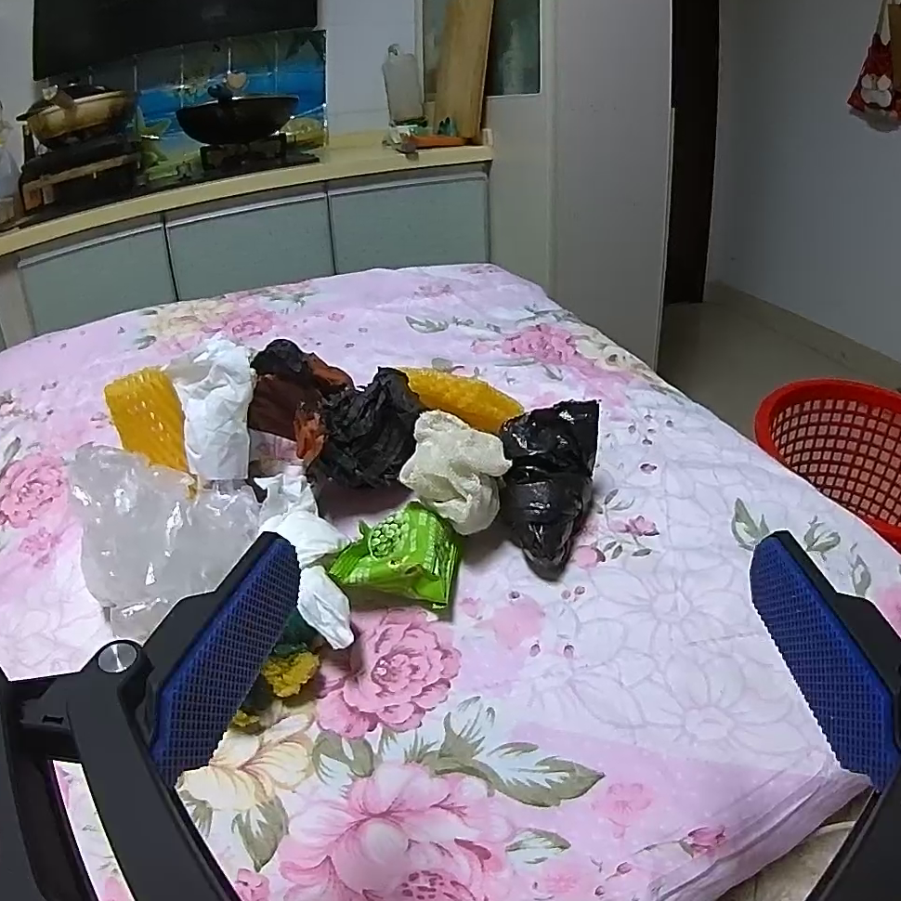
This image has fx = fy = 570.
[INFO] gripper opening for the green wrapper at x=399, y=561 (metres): 0.048
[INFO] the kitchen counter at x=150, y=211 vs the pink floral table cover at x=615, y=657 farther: kitchen counter
